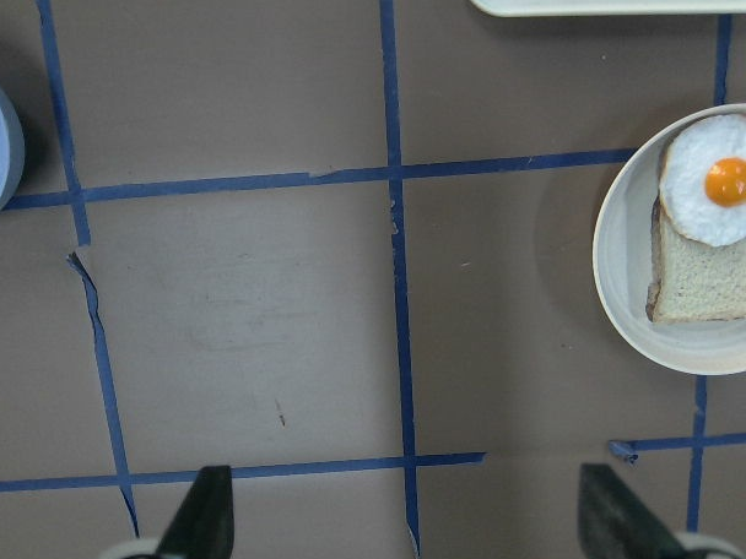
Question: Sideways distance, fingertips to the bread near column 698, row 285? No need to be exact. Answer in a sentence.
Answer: The left/right gap between the gripper fingers and the bread near column 698, row 285 measures 241 mm to the right.

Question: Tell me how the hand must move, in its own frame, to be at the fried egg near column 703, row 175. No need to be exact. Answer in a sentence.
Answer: Move 229 mm to the right, 100 mm up and 252 mm forward.

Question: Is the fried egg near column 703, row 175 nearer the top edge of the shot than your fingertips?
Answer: Yes.

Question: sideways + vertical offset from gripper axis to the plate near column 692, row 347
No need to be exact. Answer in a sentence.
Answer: Move the gripper 249 mm to the right and 31 mm down.

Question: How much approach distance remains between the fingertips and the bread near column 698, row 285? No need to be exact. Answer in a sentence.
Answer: Along where the gripper points, the separation between its tips and the bread near column 698, row 285 is 270 mm.

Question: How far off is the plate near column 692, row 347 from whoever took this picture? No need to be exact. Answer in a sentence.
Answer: The estimated depth of the plate near column 692, row 347 from the camera is 445 mm.

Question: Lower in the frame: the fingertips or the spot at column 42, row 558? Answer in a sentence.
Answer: In the frame, the spot at column 42, row 558 appears lower than the fingertips.

